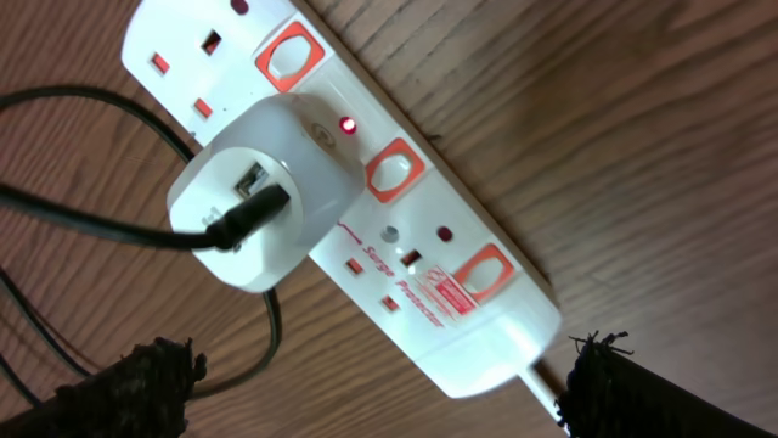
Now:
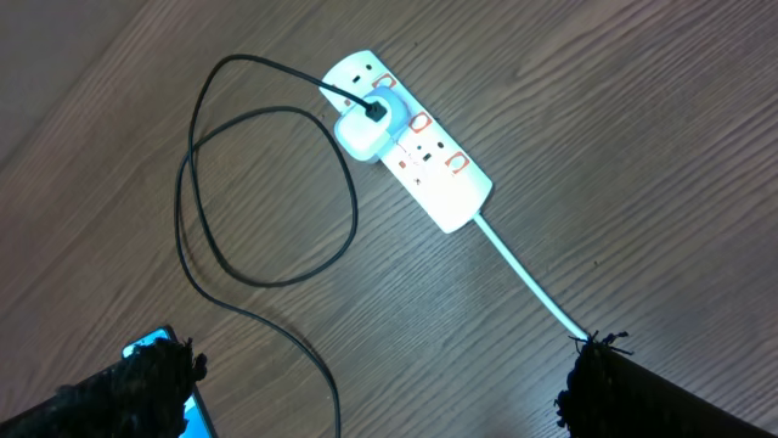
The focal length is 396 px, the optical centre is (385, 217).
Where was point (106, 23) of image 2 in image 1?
out of view
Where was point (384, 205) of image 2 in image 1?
[328, 302]
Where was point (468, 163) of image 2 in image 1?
[511, 275]
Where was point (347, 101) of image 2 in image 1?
[200, 106]
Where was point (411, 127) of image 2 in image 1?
[370, 187]
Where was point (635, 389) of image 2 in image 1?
on the gripper
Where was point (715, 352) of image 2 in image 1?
out of view
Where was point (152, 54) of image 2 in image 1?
out of view
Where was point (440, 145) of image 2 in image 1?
[444, 234]
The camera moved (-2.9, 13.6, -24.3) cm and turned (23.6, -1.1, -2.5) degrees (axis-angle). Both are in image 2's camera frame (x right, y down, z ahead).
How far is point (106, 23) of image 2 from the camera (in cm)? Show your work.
Same point in image 1: out of view, so can't triangulate
Depth ~ 49.0 cm
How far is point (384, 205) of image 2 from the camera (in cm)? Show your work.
Same point in image 1: (328, 302)
Lens distortion: small
Corrected for the turn = (328, 302) rotated by (-23.6, 1.1, 2.5) degrees = (317, 498)
Disparity in y = 498 - 205 = 293 px
Pixels from centre = 498 - 217 = 281 px
Depth = (focal length * move down - pixels from centre * move ahead) / disparity = (396 * 13.6 - 281 * (-24.3)) / 293 = (5385.6 - (-6828.3)) / 293 = 12213.9 / 293 = 41.7 cm
